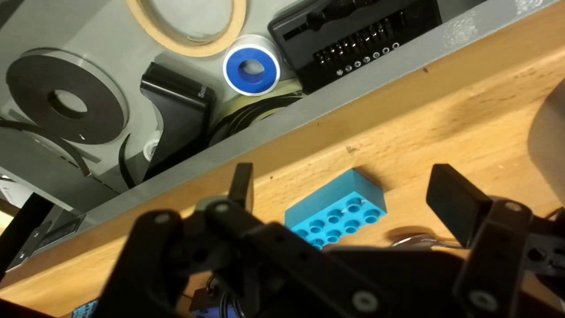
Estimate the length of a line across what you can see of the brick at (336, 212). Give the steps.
Physical size ≈ 4.4 cm
Edges: (321, 187), (350, 234)
Size in the image = √((350 - 321)² + (234 - 187)²) = 55 px
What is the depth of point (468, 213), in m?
0.128
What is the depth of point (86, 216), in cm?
41.6
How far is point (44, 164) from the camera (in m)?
0.452
